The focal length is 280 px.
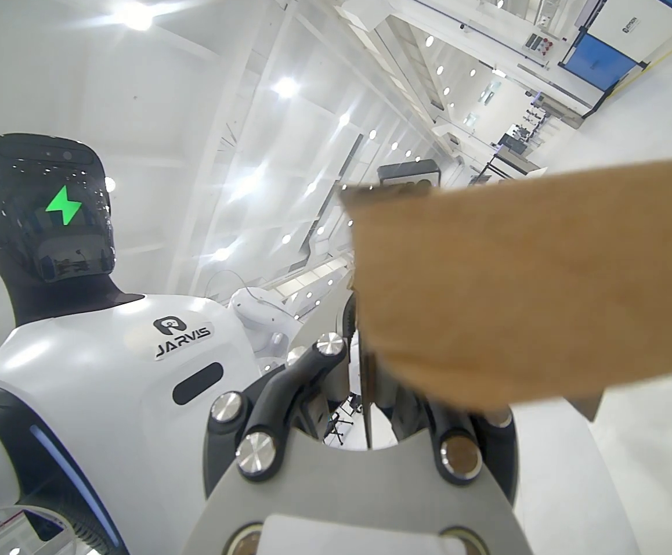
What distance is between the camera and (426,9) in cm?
343.8

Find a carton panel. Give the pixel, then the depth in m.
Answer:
(526, 286), 0.066 m

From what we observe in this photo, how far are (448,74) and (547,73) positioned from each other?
2075 mm

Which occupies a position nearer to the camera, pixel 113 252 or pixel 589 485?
pixel 589 485

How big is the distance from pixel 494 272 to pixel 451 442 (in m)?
0.04

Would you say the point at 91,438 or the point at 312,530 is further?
the point at 91,438

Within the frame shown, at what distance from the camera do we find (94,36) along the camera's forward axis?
2.34 metres

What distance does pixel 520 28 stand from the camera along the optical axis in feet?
11.55

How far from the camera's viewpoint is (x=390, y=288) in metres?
0.07

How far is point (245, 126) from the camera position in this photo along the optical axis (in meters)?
3.84

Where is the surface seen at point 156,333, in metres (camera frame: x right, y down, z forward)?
(-0.206, 0.065, 0.330)

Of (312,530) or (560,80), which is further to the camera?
(560,80)

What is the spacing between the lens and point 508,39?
11.859ft

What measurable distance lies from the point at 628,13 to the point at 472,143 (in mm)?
3124

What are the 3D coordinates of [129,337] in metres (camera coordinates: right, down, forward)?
(-0.228, 0.067, 0.315)

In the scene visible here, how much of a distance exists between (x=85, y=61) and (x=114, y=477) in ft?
12.32

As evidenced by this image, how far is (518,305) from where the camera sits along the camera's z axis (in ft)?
0.22

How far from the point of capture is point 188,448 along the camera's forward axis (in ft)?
0.99
